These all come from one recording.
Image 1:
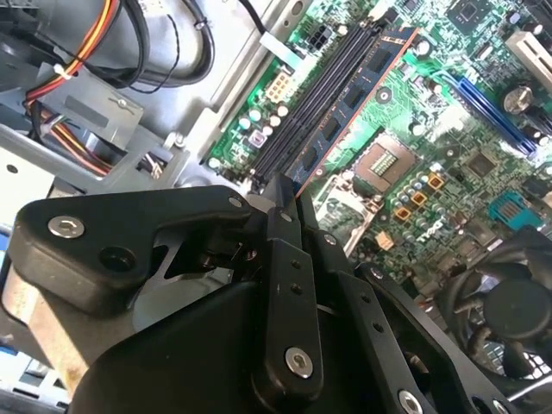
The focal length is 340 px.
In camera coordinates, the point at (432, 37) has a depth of nine inches.
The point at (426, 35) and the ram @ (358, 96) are five inches apart.
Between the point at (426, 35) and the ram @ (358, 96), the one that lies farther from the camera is the point at (426, 35).
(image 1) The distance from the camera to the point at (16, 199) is five inches.
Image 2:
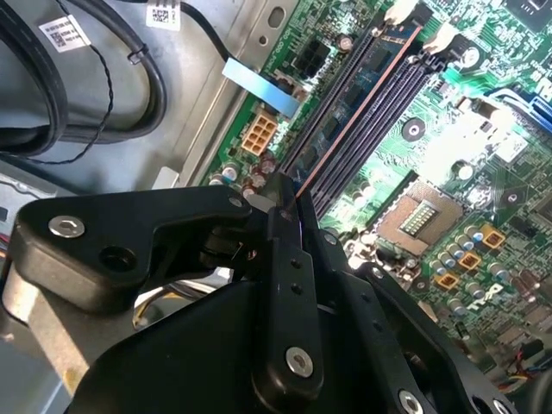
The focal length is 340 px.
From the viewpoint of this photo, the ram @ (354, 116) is six inches away.
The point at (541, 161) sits seven inches from the camera.
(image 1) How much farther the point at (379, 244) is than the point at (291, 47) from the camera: three inches.
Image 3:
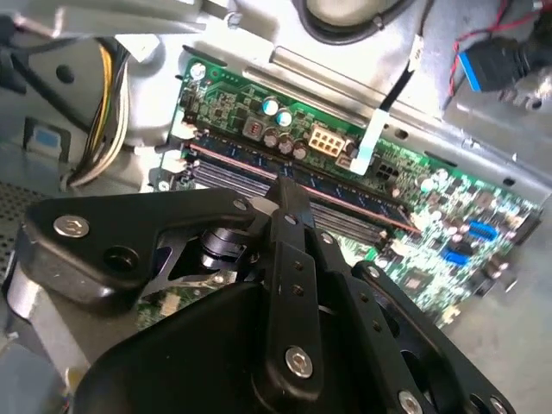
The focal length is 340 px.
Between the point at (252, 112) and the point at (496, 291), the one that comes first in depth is the point at (252, 112).
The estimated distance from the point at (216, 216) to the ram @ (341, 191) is four inches.
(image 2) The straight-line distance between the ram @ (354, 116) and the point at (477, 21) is three inches.
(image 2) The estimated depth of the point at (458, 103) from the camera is seven inches.
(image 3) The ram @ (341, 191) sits eight inches from the camera.
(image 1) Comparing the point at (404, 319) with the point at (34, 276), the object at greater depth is the point at (404, 319).
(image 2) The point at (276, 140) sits seven inches from the camera.
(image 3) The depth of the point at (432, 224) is nine inches.
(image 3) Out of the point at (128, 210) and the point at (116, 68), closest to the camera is the point at (128, 210).
